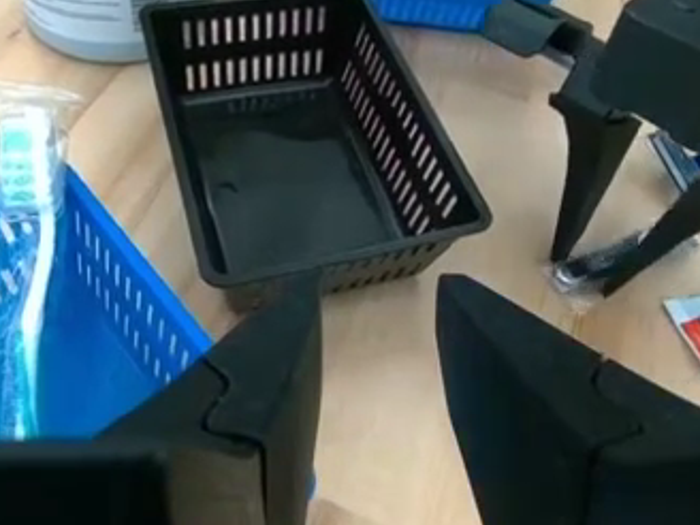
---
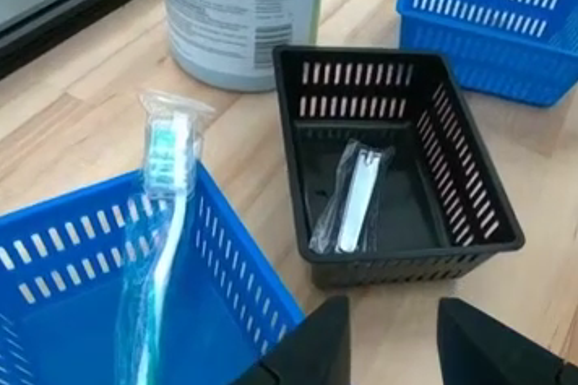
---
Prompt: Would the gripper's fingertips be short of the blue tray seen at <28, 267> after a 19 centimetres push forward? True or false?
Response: False.

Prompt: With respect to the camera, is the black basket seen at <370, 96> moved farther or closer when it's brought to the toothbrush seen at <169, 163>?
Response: closer

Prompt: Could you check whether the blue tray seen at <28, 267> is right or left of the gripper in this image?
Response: left

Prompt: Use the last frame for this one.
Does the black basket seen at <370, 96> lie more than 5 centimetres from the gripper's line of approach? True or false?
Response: False.

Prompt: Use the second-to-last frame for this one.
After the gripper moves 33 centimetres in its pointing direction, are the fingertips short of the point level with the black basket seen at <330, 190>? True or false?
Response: False.

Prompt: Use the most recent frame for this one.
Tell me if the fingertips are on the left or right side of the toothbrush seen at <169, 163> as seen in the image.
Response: right

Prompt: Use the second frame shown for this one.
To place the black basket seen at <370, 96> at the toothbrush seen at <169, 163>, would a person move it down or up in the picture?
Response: down

